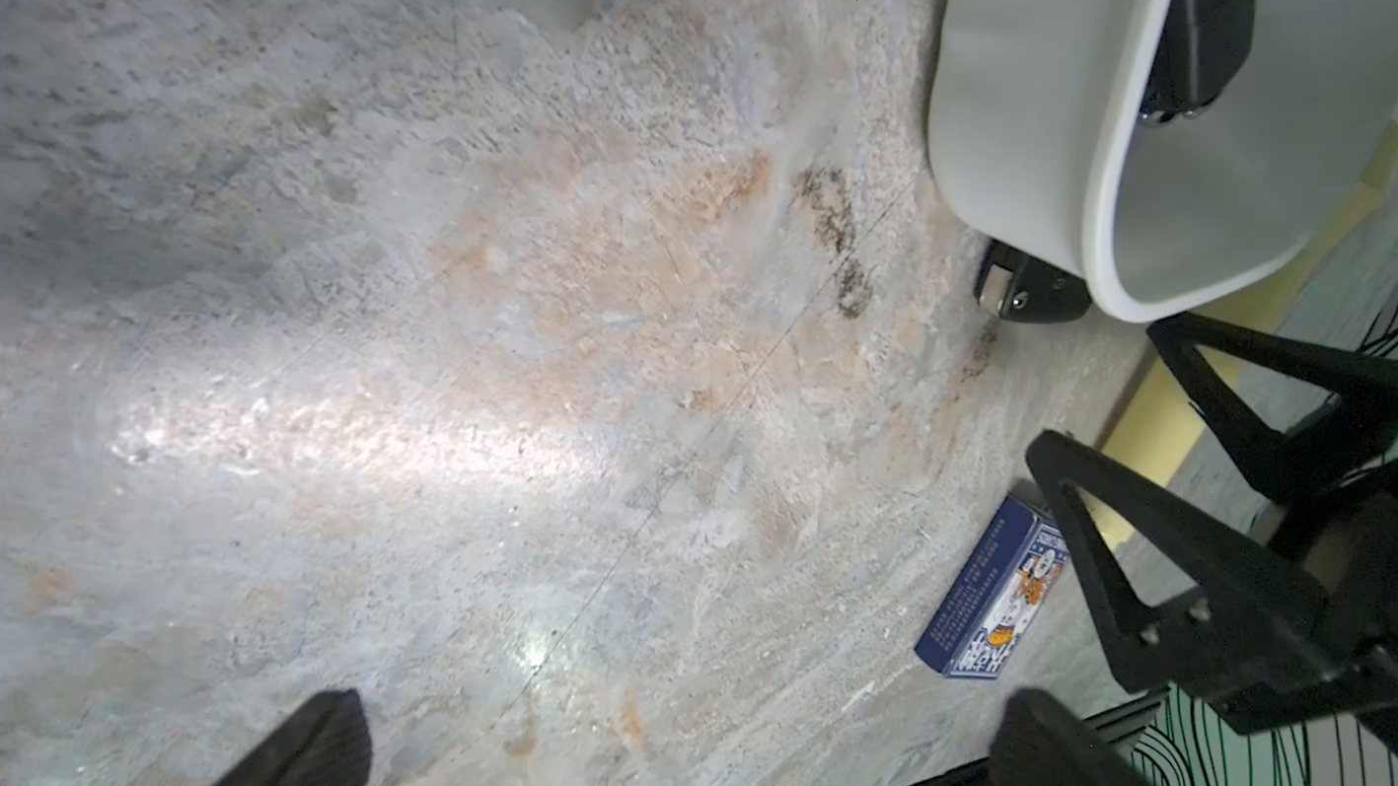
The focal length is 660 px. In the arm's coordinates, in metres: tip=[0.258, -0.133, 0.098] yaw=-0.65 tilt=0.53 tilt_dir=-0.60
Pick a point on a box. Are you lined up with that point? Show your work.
Box: pixel (1018, 557)
Where the gripper would land: (492, 416)
Offset right in the image: about 0.232 m
Offset up in the image: about -0.138 m
Image right, in the arm's axes = (cos(yaw), sin(yaw)) = (cos(-0.65), sin(-0.65)) = (0.796, -0.605)
Image up, in the arm's axes = (-sin(yaw), cos(yaw)) = (0.605, 0.796)
Move = offset right * image right + offset up * image up = 0.232 * (0.796, -0.605) + (-0.138) * (0.605, 0.796) = (0.101, -0.250) m
Target = tip + move = (0.258, -0.133) + (0.101, -0.250) = (0.359, -0.383) m
Length of the move = sqrt(0.101^2 + (-0.250)^2) = 0.270 m
Lined up (within 0.02 m)? 0.270 >= 0.02, so no
